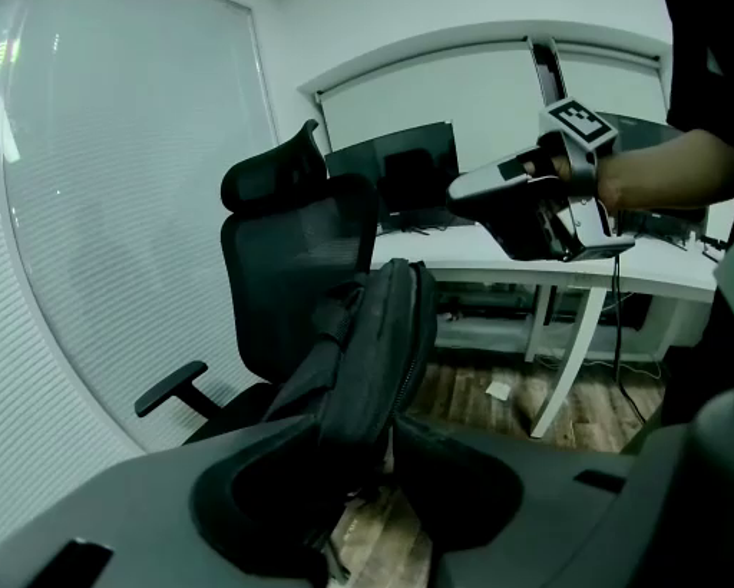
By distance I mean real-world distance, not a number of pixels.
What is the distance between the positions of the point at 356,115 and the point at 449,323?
1.602m

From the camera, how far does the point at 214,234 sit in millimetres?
779

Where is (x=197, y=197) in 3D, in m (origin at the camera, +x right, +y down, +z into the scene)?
(-0.673, -0.404, 0.696)

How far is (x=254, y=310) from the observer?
0.588 metres

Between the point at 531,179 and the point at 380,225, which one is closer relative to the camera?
the point at 531,179

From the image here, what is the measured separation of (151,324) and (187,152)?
688 millimetres

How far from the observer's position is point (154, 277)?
0.564 metres

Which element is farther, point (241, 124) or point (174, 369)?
point (241, 124)

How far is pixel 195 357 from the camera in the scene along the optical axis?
69.2 cm

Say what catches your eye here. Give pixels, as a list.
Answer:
- black bag (376, 350)

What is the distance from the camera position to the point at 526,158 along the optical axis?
15.9cm

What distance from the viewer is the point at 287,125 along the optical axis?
1.086 meters

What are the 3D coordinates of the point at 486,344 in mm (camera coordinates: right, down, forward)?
(826, 339, 1370)

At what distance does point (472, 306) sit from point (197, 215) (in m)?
1.879

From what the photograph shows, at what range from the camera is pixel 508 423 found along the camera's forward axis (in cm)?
84.8

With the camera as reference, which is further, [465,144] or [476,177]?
[465,144]

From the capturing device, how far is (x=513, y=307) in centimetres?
154.4

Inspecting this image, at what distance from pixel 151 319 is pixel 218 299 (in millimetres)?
286
